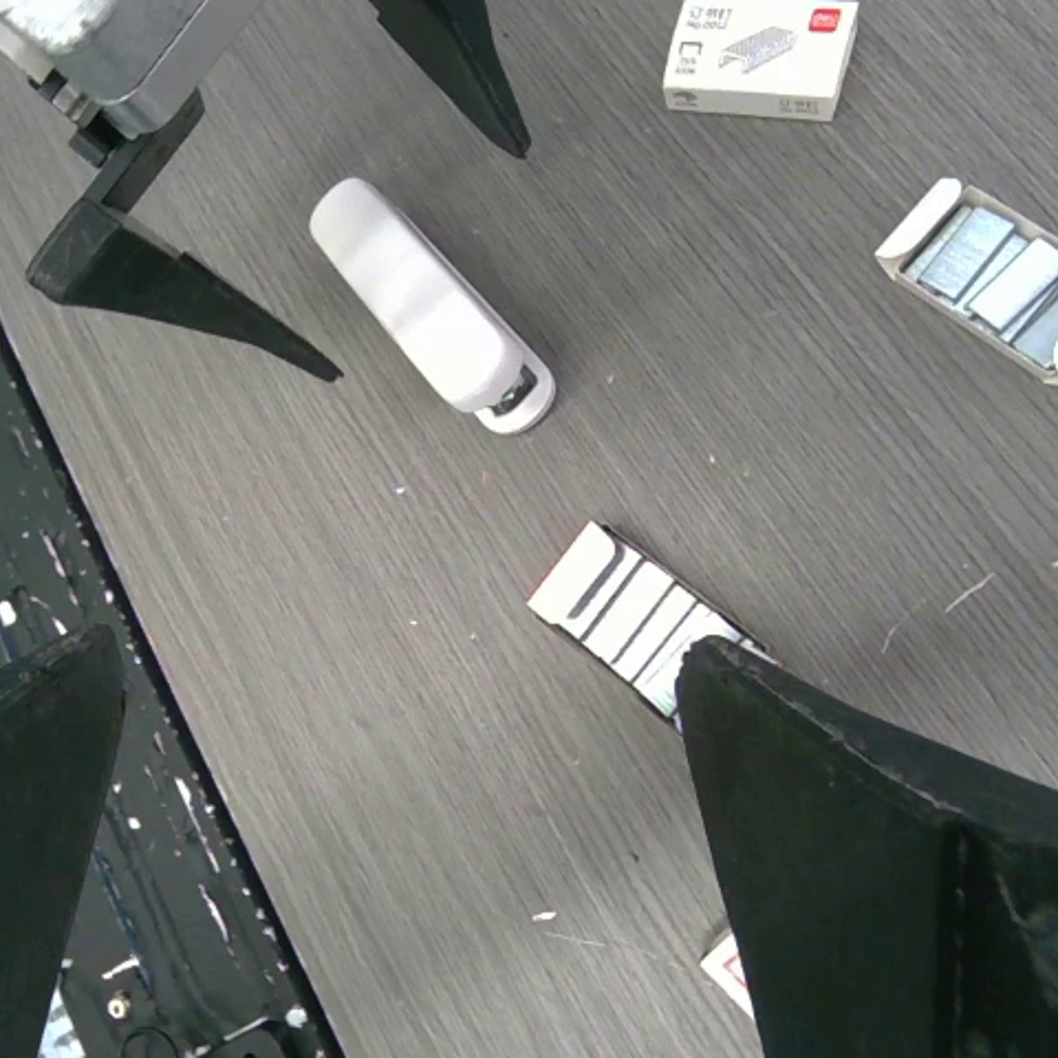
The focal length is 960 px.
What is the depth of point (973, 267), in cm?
27.6
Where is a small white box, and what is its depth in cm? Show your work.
Location: (761, 49)
Endpoints: (668, 60), (847, 60)
Span in pixels = 847 − 668 = 179 px
Physical span ≈ 5.4 cm
Distance = focal length × physical span ÷ span in pixels = 960 × 5.4 ÷ 179 = 29.0 cm
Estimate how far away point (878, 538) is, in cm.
29.3
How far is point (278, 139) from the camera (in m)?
0.391
